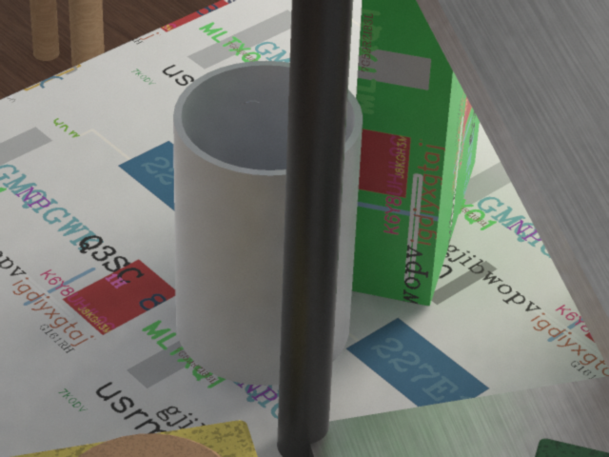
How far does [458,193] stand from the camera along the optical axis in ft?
2.824

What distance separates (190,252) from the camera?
0.769 metres

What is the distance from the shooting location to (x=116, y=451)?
62.2cm

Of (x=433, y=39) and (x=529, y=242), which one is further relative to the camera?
(x=529, y=242)

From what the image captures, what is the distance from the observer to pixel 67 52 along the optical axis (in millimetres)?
2154

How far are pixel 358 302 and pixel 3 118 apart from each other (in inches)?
7.98

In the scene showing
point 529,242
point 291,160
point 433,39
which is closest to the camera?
point 291,160

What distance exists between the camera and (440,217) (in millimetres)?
808

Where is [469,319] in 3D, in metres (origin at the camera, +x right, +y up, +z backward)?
(0.069, -0.038, -0.829)

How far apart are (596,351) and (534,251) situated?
0.213 feet

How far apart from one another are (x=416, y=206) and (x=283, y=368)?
0.103 meters

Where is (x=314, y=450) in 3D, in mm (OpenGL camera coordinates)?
(4, -84, -754)

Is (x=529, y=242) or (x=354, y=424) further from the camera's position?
(x=529, y=242)

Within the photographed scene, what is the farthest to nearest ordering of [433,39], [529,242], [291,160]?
[529,242]
[433,39]
[291,160]

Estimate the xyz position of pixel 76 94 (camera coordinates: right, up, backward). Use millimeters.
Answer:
(-108, 63, -940)

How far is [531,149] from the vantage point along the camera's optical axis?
467 millimetres

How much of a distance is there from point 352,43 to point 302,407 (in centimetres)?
28.4

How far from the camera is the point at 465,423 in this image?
76.8cm

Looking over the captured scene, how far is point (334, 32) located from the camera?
2.083 ft

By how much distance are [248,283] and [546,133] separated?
0.303 metres

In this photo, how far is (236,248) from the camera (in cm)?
75.1

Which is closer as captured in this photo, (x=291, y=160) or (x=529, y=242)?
(x=291, y=160)
